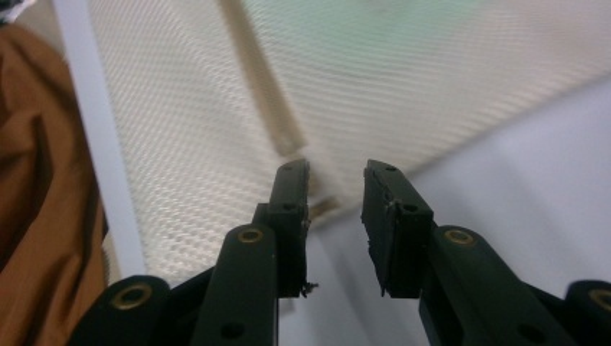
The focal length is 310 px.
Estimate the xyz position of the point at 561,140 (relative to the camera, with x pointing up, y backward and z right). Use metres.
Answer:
(0.016, -0.152, 0.125)

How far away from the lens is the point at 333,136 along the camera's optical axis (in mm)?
159

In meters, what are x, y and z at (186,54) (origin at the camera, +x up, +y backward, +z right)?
(0.069, -0.181, -0.069)

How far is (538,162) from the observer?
0.15 meters

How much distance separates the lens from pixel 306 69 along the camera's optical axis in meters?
0.17

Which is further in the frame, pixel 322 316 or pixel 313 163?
pixel 313 163

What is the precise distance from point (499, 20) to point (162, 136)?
0.645 feet

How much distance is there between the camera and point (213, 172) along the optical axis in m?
0.15

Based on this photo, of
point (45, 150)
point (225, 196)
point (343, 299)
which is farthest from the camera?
point (45, 150)

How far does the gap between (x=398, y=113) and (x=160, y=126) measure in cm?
12.6

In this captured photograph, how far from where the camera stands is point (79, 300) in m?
0.21

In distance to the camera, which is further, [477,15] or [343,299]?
[477,15]

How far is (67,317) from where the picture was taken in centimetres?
20.5

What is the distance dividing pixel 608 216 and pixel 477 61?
0.312 feet

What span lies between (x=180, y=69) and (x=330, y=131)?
94mm

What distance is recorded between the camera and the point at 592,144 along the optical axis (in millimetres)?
150

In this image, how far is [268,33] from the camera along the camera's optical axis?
0.18 m

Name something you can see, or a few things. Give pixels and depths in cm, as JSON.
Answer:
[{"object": "brown sleeve", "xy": [36, 216], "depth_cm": 22.2}]
